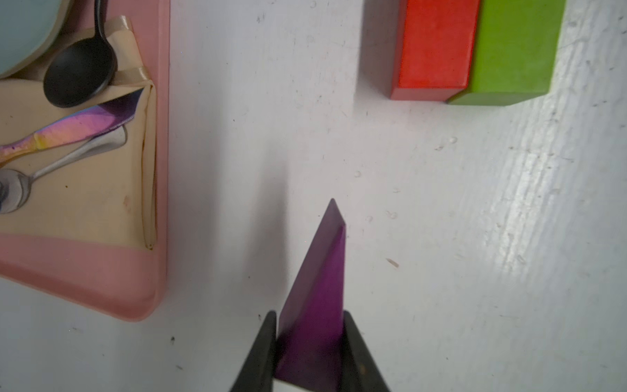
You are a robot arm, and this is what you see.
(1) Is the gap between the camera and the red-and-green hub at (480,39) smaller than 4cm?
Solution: No
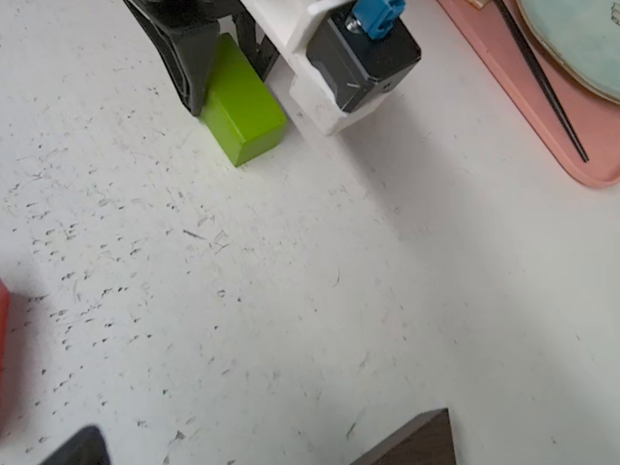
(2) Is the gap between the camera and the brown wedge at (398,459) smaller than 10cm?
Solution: No
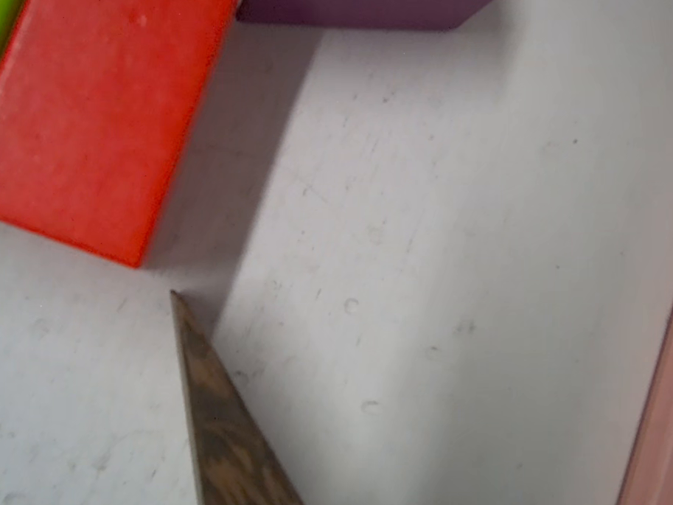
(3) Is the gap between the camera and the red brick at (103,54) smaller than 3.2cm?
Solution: No
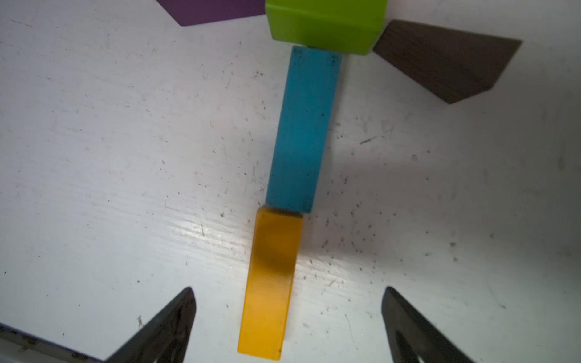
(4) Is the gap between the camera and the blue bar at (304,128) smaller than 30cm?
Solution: Yes
